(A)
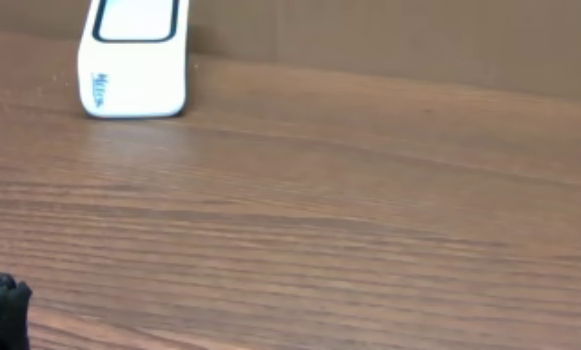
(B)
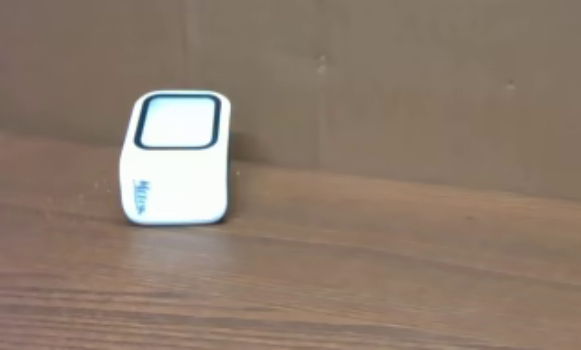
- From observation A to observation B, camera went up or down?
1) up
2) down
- 1)
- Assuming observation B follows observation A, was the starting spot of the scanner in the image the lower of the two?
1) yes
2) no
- 2)
